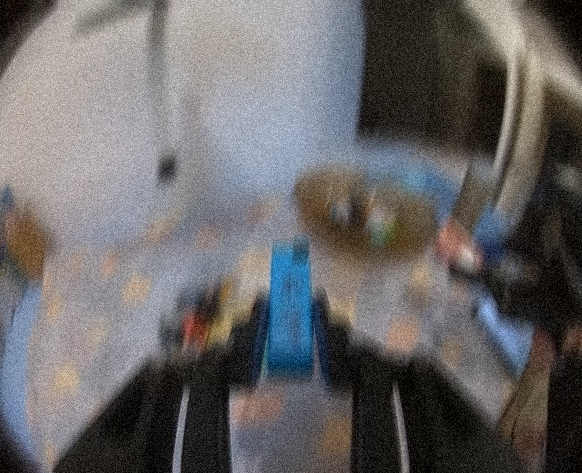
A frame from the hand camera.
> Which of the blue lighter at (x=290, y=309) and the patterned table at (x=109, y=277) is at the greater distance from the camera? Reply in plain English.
That would be the patterned table.
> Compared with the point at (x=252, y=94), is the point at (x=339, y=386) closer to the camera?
Yep
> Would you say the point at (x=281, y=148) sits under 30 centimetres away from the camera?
Nope
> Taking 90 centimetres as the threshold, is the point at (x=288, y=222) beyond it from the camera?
Nope
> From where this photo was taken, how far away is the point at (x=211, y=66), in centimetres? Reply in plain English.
Roughly 27.8 centimetres from the viewpoint.
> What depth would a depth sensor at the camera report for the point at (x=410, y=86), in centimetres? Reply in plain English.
The depth is 33.4 centimetres.
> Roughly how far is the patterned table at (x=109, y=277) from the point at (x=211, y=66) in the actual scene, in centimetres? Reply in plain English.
Looks like 39.0 centimetres.
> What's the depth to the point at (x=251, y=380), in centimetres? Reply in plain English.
Depth: 6.6 centimetres.
